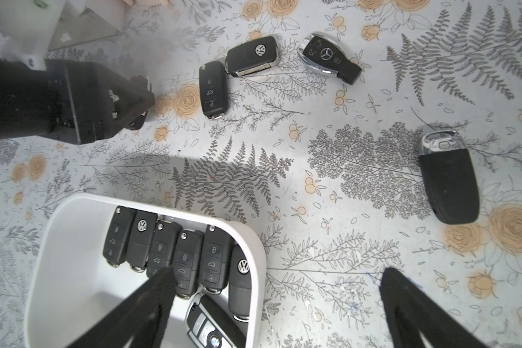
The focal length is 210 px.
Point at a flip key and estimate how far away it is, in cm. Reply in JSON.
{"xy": [211, 90], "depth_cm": 26.1}
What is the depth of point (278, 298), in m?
0.224
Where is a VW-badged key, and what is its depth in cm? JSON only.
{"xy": [251, 55], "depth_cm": 25.5}
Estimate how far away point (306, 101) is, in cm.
24.8
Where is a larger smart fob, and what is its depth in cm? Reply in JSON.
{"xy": [449, 179], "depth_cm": 19.0}
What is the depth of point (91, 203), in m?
0.247
